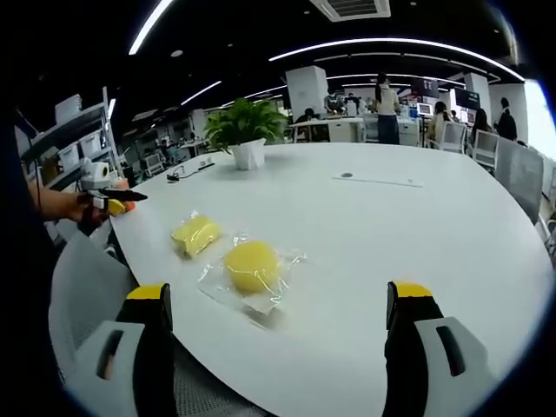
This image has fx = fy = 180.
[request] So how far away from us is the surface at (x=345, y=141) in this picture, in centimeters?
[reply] 289.1 cm
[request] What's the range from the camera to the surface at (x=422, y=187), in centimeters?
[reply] 40.8 cm
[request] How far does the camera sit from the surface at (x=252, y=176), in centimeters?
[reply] 72.3 cm
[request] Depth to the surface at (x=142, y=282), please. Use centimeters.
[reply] 27.5 cm
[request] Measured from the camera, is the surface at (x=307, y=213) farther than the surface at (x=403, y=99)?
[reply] nope
